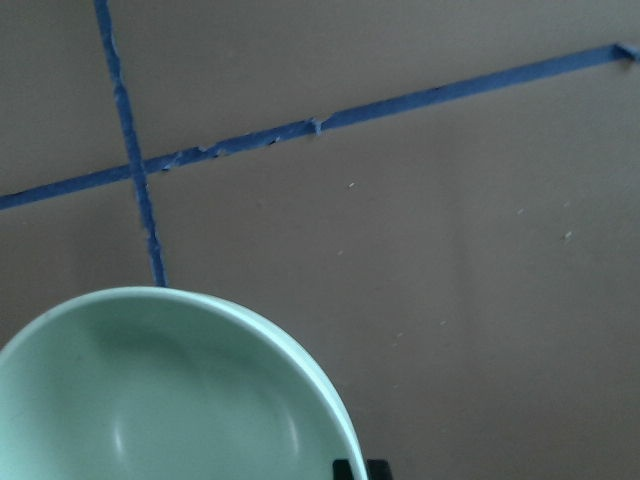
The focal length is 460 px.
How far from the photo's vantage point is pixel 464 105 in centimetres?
26.5

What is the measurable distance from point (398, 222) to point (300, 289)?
72 millimetres

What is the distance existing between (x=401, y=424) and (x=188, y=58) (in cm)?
26.1

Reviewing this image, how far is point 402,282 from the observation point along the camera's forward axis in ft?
0.90

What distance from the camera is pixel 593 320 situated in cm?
26.6

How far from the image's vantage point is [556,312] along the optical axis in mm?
266

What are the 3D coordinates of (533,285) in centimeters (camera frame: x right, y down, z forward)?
(12.2, 2.7, 26.5)

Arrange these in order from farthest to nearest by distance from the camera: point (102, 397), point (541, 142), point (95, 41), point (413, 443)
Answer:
point (95, 41) > point (413, 443) > point (541, 142) > point (102, 397)

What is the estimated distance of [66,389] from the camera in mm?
198

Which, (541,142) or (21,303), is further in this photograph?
(21,303)

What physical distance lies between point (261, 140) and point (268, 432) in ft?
0.55

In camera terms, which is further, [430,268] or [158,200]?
[158,200]

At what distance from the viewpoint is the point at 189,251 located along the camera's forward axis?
29.5 cm

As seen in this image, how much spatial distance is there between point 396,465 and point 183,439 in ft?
0.47

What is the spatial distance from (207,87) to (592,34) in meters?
0.22

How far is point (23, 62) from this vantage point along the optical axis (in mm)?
311

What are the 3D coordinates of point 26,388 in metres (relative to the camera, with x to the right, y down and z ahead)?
(-0.123, 0.063, 0.192)

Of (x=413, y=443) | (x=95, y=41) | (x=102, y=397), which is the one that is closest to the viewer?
(x=102, y=397)

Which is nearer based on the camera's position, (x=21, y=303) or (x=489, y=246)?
(x=489, y=246)

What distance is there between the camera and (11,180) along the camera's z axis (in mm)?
314

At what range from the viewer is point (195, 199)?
11.56 inches

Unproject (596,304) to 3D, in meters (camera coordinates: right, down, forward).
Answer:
(0.158, 0.038, 0.266)

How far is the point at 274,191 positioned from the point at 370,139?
66 mm
